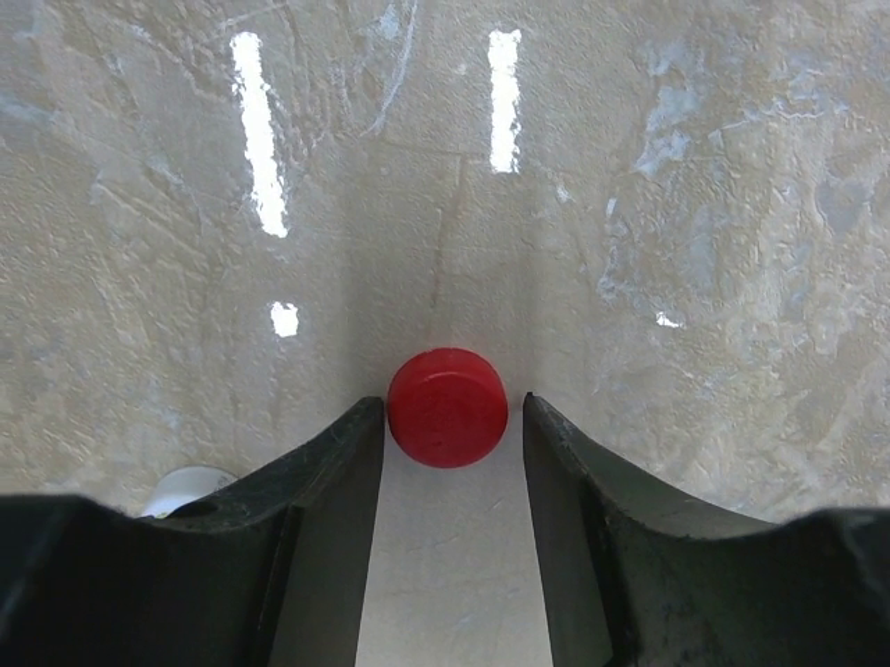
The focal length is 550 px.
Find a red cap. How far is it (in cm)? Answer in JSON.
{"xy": [447, 409], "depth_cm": 13.9}
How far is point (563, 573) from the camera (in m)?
0.092
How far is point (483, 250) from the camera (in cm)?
13.7
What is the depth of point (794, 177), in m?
0.136
